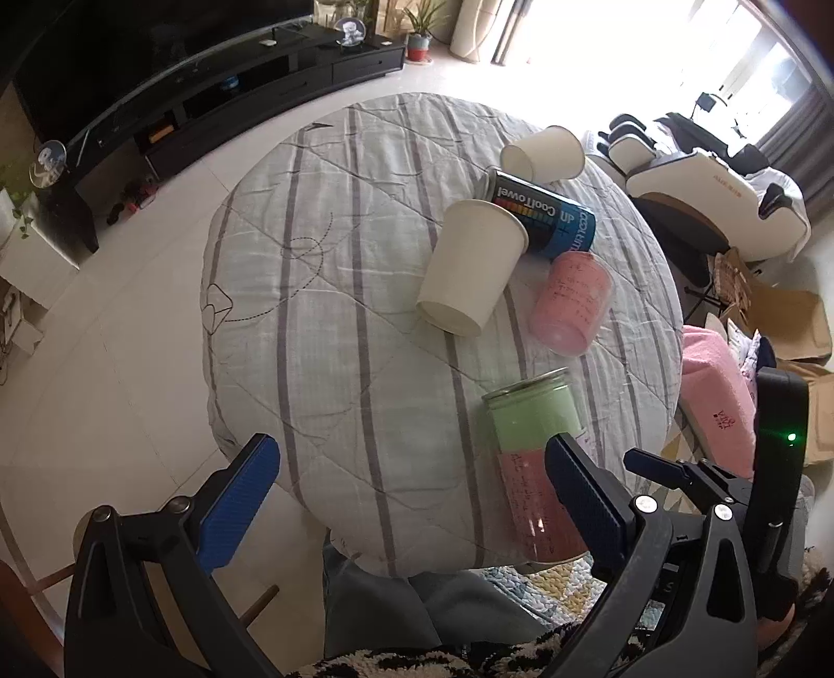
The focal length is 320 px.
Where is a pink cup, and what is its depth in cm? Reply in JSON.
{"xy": [568, 312], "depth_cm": 22.1}
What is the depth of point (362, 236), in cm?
26.7
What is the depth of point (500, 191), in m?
0.24
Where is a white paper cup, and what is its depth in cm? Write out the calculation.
Pixel: (482, 241)
Endpoints: (435, 248), (504, 286)
Size in the image = sqrt((504 - 435)^2 + (286 - 248)^2) = 79 px
Real size ≈ 5.8 cm
Depth = focal length * real size / size in the image = 320 * 5.8 / 79 = 23.5 cm
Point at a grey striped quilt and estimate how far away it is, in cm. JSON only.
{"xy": [319, 354], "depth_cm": 23.2}
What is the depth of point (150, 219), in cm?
97.7
